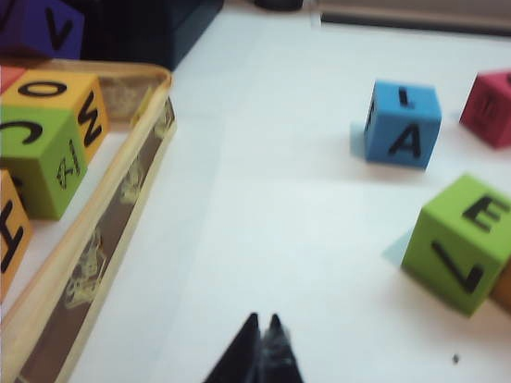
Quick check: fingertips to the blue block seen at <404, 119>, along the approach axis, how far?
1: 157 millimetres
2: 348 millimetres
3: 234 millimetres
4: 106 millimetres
3

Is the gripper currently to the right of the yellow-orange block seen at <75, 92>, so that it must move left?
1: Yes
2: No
1

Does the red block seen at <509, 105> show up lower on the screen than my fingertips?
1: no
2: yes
1

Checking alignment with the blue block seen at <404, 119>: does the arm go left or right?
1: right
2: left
1

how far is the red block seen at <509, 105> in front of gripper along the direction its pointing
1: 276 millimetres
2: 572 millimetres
1

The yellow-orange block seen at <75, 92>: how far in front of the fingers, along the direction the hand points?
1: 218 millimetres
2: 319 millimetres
1

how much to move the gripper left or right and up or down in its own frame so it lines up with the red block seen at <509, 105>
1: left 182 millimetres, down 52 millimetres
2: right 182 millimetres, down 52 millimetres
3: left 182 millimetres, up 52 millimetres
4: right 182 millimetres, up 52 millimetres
2

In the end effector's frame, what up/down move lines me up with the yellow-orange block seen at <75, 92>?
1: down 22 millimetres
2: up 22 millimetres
1

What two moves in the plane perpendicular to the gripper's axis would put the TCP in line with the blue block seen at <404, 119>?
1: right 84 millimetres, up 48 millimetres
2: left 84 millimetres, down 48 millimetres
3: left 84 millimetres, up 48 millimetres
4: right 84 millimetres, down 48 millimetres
4

